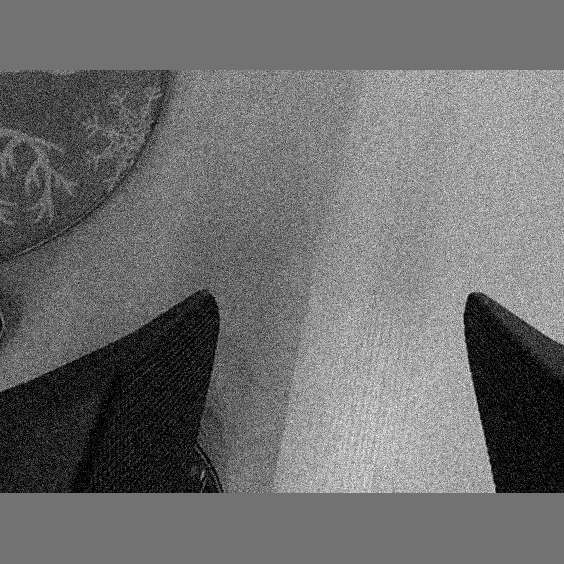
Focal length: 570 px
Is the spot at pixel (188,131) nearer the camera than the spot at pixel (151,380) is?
no
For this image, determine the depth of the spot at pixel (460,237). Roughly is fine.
30 cm
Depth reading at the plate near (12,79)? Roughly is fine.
27 cm
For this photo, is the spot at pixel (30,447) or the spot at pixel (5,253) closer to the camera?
the spot at pixel (30,447)
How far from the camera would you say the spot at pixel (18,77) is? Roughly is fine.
27 cm
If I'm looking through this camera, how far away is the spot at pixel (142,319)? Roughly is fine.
28 cm
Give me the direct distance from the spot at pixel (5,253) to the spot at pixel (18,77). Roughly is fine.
8 cm
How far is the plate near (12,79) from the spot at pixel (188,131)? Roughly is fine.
8 cm
